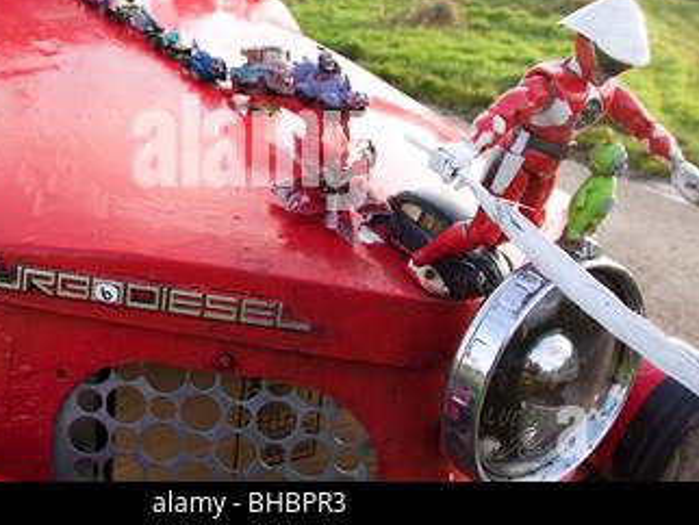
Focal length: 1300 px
(1) From this vantage point, how far off is the green toy figure @ <595, 198>?
Solution: 45.5 inches
(2) Give the depth of the headlight lens @ <532, 385> relative to the camera.
Solution: 41.1 inches
(3) Calculate the distance from the red and white toy figure @ <554, 129> to the headlight lens @ <532, 385>.
Solution: 9.5 inches
(4) Tell me how far it is between the spot at <519, 159> and the white helmet on figure @ <613, 33>.
Solution: 5.3 inches
(5) What depth would a depth sensor at the camera report for the red and white toy figure @ <554, 129>?
Solution: 45.6 inches
(6) Where along the depth axis is the white helmet on figure @ <613, 33>, counting from the camera?
Solution: 44.0 inches
